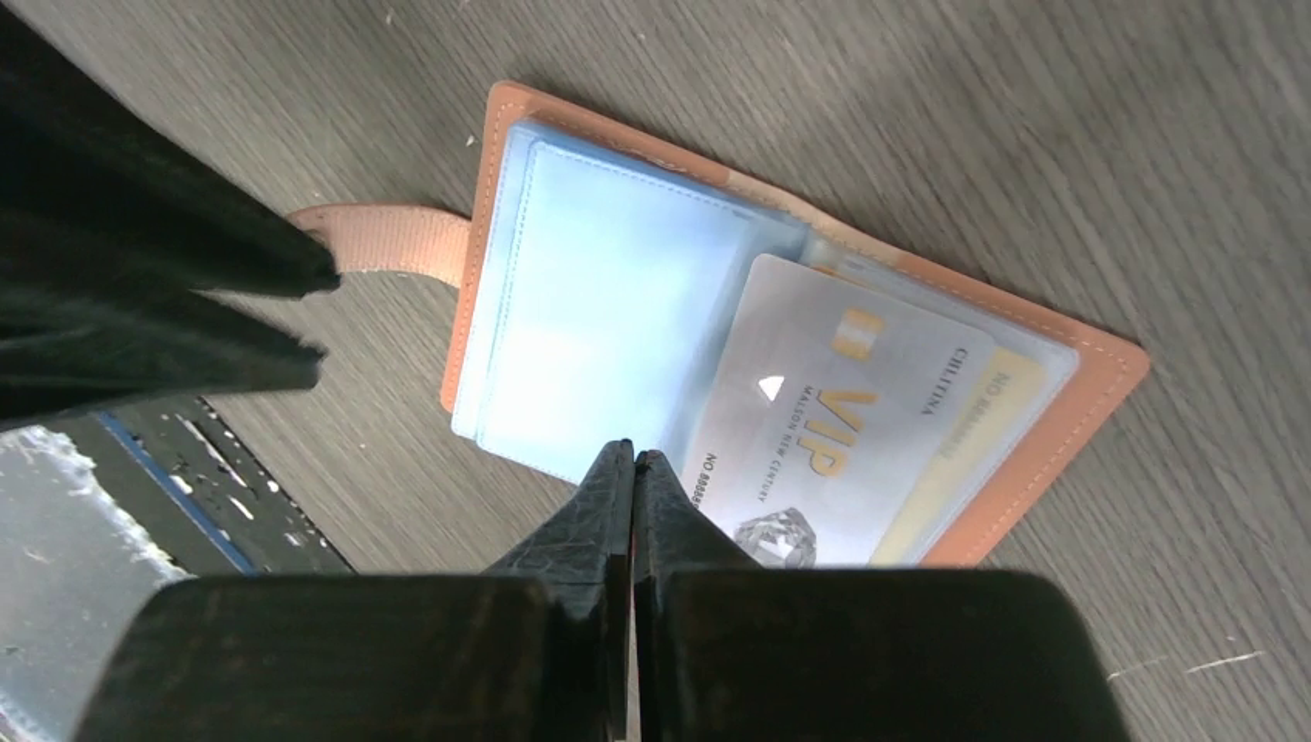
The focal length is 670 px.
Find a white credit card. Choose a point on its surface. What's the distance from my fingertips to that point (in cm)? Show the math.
Where the fingertips would meet: at (634, 460), depth ≈ 14.9 cm
White credit card: at (849, 370), depth ≈ 15.6 cm
Forward = object depth − fingertip depth = 15.6 − 14.9 = 0.7 cm
Right of the fingertips ≈ 5.0 cm
Down from the fingertips ≈ -2.0 cm
Distance = √(forward² + right² + down²) = √(0.7² + 5.0² + (-2.0)²) = 5.4 cm
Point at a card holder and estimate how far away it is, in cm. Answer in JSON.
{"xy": [1107, 374], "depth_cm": 14.4}
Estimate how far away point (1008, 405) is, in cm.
14.4
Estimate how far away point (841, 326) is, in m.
0.152
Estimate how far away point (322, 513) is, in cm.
27.0
